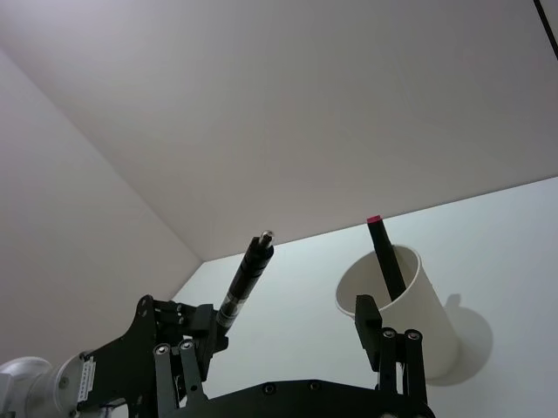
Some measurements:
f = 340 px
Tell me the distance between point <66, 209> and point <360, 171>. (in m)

Approximately 0.647 metres

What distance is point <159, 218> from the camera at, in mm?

Approximately 911 millimetres

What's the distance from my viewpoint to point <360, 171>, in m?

Approximately 0.560 metres

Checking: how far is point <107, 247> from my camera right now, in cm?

Approximately 80.7 centimetres

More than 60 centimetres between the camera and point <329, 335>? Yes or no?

No

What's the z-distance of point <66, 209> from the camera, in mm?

Approximately 764 millimetres

